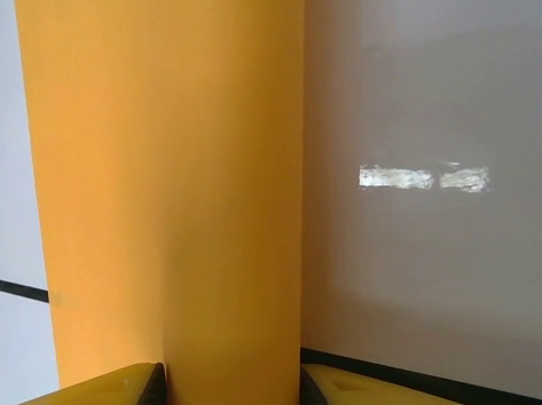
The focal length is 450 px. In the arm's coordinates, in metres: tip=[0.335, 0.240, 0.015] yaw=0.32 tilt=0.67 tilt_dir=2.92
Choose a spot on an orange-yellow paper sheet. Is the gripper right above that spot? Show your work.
Orange-yellow paper sheet: pixel (162, 44)
Going straight down, the gripper lands at: (231, 384)
Offset right in the image: about -0.008 m
Offset up in the image: about 0.067 m
Image right, in the arm's axes = (cos(yaw), sin(yaw)) = (cos(0.32), sin(0.32)) = (0.949, 0.315)
Image up, in the arm's axes = (-sin(yaw), cos(yaw)) = (-0.315, 0.949)
Move = offset right * image right + offset up * image up = -0.008 * (0.949, 0.315) + 0.067 * (-0.315, 0.949) = (-0.029, 0.061) m
New position = tip + move = (0.335, 0.240) + (-0.029, 0.061) = (0.306, 0.301) m
Length of the move = sqrt((-0.029)^2 + 0.061^2) = 0.068 m
Lined up (within 0.02 m)? 0.068 >= 0.02, so no
